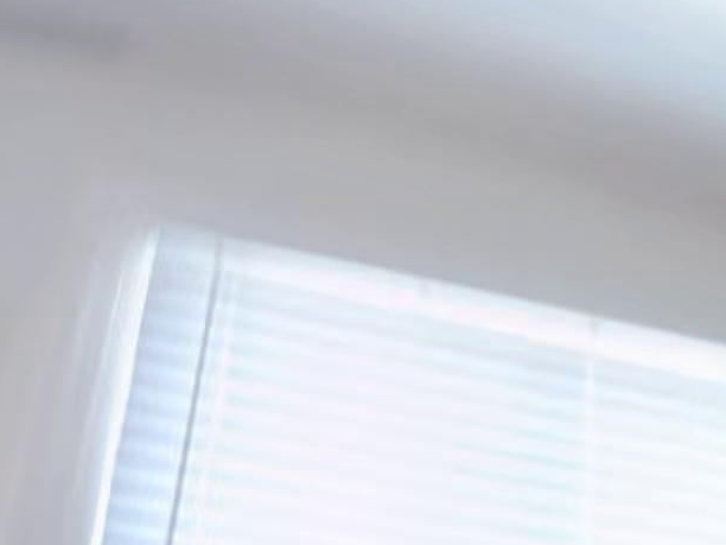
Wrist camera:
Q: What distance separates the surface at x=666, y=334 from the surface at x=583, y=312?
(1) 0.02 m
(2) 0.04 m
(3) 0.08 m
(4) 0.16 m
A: (3) 0.08 m
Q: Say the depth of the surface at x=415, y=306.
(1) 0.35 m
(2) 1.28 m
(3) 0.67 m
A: (2) 1.28 m
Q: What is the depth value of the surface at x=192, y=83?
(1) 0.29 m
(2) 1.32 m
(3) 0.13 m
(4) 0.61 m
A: (2) 1.32 m
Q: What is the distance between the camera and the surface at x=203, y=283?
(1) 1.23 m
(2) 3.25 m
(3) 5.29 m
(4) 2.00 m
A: (1) 1.23 m
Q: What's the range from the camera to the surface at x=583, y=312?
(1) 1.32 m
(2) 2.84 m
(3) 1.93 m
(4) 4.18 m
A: (1) 1.32 m
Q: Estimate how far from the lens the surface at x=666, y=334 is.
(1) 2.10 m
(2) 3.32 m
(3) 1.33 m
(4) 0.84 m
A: (3) 1.33 m
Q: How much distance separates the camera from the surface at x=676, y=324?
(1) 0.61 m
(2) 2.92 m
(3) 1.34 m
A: (3) 1.34 m
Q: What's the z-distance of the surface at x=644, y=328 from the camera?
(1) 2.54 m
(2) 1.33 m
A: (2) 1.33 m
